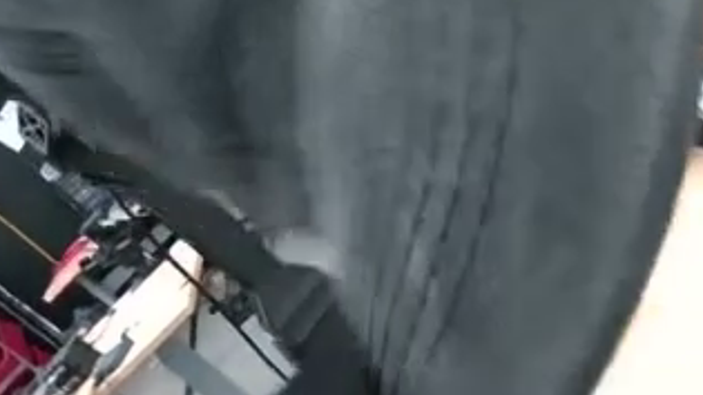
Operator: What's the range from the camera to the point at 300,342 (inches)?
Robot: 24.3 inches
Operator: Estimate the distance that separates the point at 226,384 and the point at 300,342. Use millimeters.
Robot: 1935 millimeters
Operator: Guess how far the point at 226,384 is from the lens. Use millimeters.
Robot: 2442 millimeters
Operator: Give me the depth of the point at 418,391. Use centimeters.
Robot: 7.9 centimeters
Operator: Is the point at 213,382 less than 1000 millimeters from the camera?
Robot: nope
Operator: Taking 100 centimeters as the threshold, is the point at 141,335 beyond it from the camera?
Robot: yep
